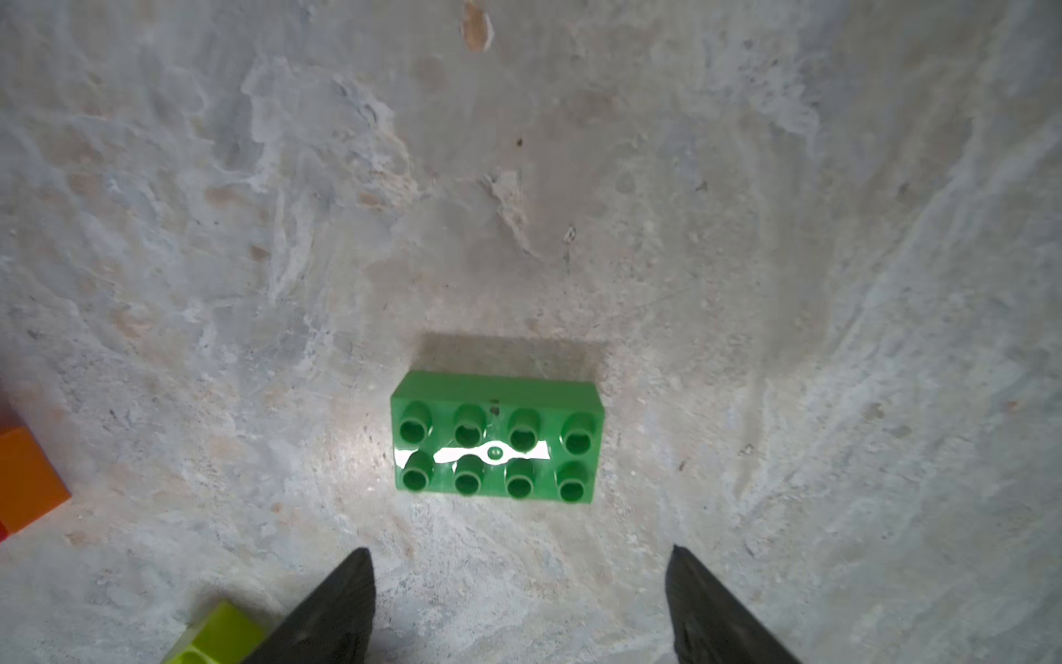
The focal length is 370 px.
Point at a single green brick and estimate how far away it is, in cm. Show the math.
Pixel: (496, 437)
Opposite edges: (390, 429), (600, 444)
Span in the image = sqrt((600 - 390)^2 + (444 - 429)^2) = 211 px
True span ≈ 6.3 cm
Depth = focal length * true span / span in the image = 370 * 6.3 / 211 = 11.0 cm
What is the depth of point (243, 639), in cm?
16.6
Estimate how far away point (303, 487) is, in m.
0.147
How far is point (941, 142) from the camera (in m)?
0.102
